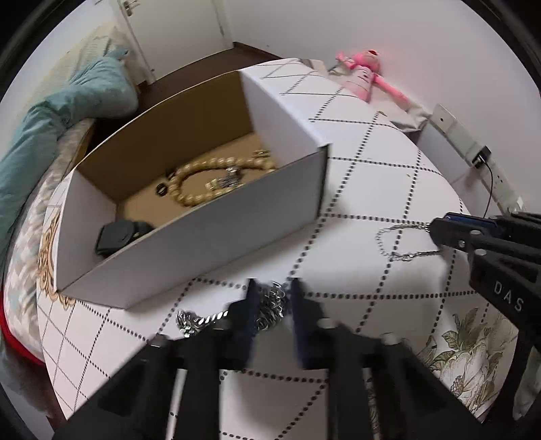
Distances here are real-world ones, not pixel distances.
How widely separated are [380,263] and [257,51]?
184.6 cm

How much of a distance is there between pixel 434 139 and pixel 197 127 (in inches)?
28.79

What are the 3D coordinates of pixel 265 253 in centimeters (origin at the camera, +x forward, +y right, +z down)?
(13.9, -0.5, 1.5)

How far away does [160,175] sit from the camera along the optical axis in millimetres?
178

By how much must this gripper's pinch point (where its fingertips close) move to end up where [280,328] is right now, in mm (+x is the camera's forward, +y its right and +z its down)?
(-12, 5, 26)

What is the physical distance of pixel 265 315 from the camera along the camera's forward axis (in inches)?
4.69

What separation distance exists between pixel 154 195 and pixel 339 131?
18.9 cm

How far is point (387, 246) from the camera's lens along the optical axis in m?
0.130

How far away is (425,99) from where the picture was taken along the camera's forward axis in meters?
0.429

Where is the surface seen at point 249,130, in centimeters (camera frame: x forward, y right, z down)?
(18.5, -2.3, -9.7)

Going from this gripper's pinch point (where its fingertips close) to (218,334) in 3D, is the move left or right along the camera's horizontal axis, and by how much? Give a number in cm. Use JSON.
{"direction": "left", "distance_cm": 2.1}

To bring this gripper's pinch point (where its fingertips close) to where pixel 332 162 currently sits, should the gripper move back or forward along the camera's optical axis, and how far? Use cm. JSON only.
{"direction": "forward", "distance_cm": 3.4}

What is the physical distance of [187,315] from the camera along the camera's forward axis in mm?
126

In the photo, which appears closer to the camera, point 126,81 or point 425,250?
point 425,250

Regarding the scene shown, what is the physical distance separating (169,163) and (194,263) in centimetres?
11.3

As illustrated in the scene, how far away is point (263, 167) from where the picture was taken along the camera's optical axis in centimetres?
16.3

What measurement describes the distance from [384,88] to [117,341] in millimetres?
871

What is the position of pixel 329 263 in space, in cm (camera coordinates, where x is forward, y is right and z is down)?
(13.1, 3.7, 2.1)

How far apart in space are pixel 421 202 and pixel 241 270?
15.3 cm

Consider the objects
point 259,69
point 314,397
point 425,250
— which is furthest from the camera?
point 259,69

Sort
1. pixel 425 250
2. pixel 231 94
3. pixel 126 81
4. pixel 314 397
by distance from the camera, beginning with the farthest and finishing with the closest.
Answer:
1. pixel 126 81
2. pixel 231 94
3. pixel 425 250
4. pixel 314 397

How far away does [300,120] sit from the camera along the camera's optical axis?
3.52 inches

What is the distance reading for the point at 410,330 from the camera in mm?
105

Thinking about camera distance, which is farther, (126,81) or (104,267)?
(126,81)

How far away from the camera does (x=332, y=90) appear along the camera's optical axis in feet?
0.695

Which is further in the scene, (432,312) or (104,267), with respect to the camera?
(432,312)

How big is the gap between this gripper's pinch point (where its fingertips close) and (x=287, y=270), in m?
0.013
